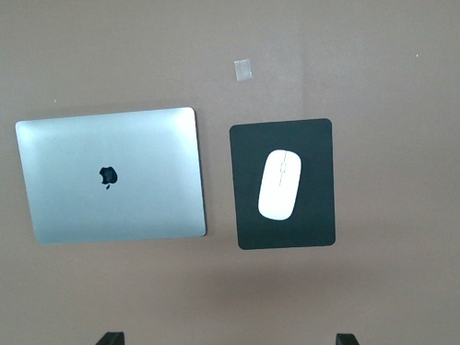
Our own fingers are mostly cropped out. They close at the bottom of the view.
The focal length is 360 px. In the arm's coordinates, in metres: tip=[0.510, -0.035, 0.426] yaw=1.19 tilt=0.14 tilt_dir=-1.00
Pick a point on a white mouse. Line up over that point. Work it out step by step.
White mouse: at (280, 180)
Going straight down, the gripper lands at: (269, 191)
Error right in the picture: about 0.019 m
Error up in the picture: about 0.018 m
Picture right, in the arm's axes = (cos(yaw), sin(yaw)) = (cos(1.19), sin(1.19)) = (0.372, 0.928)
Picture up, in the arm's axes = (-sin(yaw), cos(yaw)) = (-0.928, 0.372)
Move = error right * picture right + error up * picture up = 0.019 * (0.372, 0.928) + 0.018 * (-0.928, 0.372) = (-0.010, 0.024) m
Goal = tip + move = (0.510, -0.035) + (-0.010, 0.024) = (0.500, -0.011) m
Length of the move = sqrt((-0.010)^2 + 0.024^2) = 0.026 m
Lined up before moving (within 0.02 m)? 0.026 >= 0.02, so no
